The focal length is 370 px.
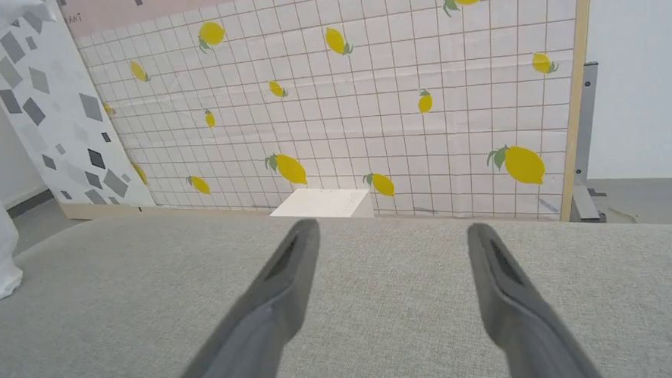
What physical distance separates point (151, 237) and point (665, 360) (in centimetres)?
50.0

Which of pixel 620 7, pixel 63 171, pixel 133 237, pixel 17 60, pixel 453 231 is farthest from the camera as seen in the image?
pixel 63 171

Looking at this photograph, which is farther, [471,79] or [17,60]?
[17,60]

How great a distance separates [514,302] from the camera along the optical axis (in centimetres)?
7.5

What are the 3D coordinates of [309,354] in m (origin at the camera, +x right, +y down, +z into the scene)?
(-0.017, 0.108, 0.243)

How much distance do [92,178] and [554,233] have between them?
1.532m

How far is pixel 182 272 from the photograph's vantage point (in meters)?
0.376

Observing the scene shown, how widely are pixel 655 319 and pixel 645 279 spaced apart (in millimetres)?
42

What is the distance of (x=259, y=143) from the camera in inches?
41.14

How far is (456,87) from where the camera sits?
760mm

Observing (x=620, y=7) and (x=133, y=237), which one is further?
(x=620, y=7)

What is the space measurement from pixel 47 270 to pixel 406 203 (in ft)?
2.329

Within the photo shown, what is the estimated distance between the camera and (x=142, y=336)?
0.300 metres

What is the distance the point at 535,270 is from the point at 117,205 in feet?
4.928

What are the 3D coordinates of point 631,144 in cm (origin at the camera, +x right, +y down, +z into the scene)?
(71.5, -11.0, 82.4)

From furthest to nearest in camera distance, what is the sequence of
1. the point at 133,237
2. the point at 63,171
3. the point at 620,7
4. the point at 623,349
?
1. the point at 63,171
2. the point at 620,7
3. the point at 133,237
4. the point at 623,349

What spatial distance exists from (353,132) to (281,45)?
257 millimetres

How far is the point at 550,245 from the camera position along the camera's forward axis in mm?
296

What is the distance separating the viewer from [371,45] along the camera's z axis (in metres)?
0.796

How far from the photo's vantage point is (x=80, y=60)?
3.781ft

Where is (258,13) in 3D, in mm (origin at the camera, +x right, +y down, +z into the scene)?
(-173, -396, 867)

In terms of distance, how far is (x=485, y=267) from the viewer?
3.40 inches
